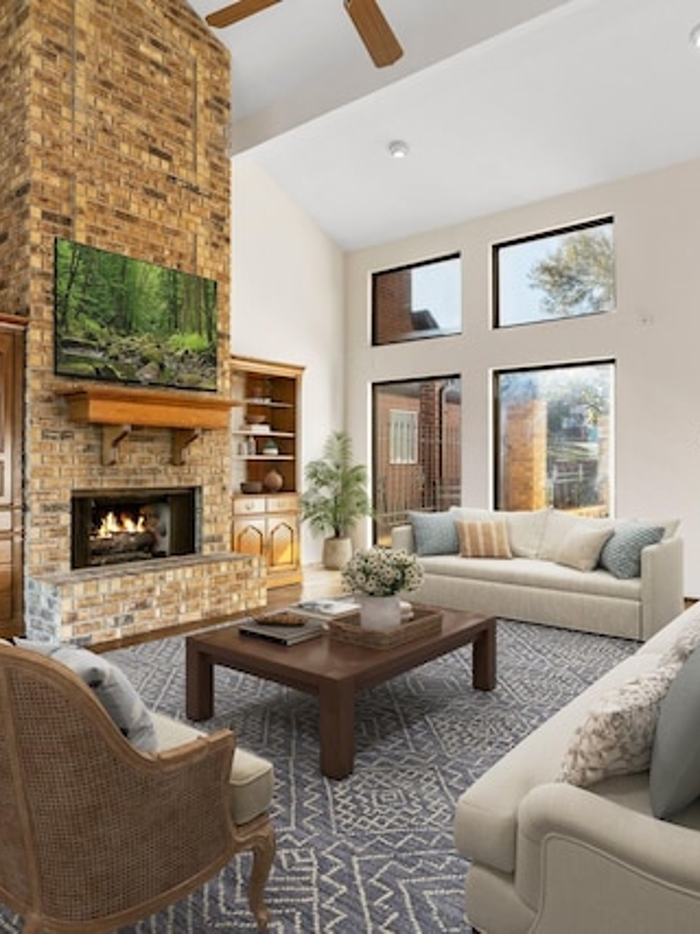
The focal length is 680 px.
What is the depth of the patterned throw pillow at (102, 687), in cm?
160.6
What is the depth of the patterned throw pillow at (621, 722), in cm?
159.2
